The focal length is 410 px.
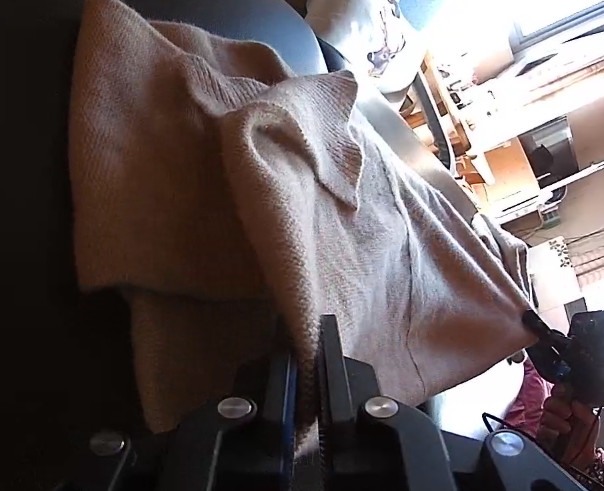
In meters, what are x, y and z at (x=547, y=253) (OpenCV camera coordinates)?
(2.054, 0.101, 3.018)

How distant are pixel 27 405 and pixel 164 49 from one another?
17.6 cm

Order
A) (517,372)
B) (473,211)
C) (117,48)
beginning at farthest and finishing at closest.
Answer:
(473,211)
(517,372)
(117,48)

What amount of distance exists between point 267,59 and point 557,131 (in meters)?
3.11

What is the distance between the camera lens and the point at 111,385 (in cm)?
14.2

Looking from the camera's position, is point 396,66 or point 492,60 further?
point 492,60

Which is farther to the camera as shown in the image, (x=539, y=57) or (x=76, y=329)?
(x=539, y=57)

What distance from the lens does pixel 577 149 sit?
8.713 ft

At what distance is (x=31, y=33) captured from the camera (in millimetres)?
147

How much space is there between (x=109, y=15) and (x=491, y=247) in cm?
87.7

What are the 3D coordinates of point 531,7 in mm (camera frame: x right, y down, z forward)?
(1123, -1138, 1526)

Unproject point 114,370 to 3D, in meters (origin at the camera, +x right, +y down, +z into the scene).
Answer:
(-0.074, 0.050, 0.146)

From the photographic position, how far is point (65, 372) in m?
0.13

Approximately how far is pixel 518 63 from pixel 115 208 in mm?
2195

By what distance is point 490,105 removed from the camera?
166.7 cm

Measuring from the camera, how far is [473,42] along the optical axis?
1610mm

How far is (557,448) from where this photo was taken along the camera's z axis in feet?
1.27

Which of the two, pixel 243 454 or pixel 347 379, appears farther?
pixel 347 379

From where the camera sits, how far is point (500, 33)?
5.234 ft

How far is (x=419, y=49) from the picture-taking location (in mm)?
1143

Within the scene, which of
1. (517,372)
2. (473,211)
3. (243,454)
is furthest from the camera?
(473,211)

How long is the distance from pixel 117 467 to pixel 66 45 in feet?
0.64

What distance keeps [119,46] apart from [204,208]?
9.0 centimetres
